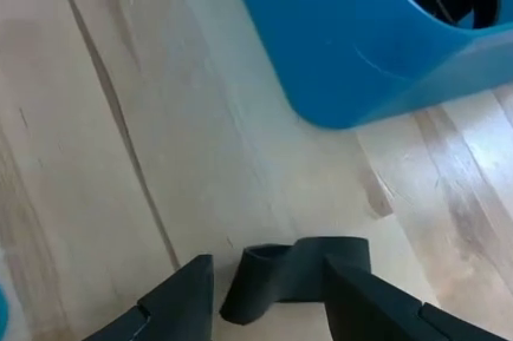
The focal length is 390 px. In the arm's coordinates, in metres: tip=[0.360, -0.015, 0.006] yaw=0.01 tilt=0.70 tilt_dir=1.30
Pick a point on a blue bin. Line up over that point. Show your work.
Blue bin: pixel (372, 60)
Spot straight below the gripper: (275, 275)
Error right in the picture ≈ 0.021 m
Error up in the picture ≈ 0.056 m
Picture right, in the arm's axes = (cos(yaw), sin(yaw)) = (cos(0.01), sin(0.01)) = (1.000, 0.010)
Picture up, in the arm's axes = (-sin(yaw), cos(yaw)) = (-0.010, 1.000)
Move = error right × picture right + error up × picture up = 0.021 × (1.000, 0.010) + 0.056 × (-0.010, 1.000) = (0.020, 0.056) m
Target = tip + move = (0.360, -0.015) + (0.020, 0.056) = (0.380, 0.041) m
Distance to move = √(0.020² + 0.056²) = 0.059 m
Lined up before the move (within 0.02 m)? 0.059 ≥ 0.02, so no
